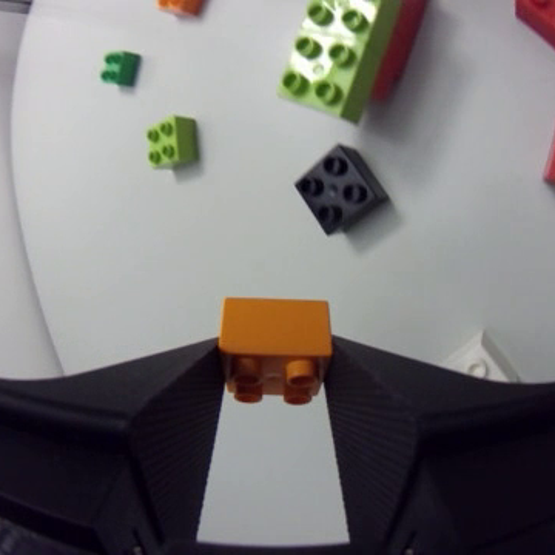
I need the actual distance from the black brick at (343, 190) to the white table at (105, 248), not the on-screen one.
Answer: 27.1 cm.
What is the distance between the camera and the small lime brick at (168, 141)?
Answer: 22.2 cm.
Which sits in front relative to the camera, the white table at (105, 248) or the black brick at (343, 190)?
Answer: The black brick.
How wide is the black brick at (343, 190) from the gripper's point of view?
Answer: 3.4 cm.
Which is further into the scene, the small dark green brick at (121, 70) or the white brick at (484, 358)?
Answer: The small dark green brick.
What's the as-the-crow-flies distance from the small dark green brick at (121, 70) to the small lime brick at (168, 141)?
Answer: 11.0 cm.
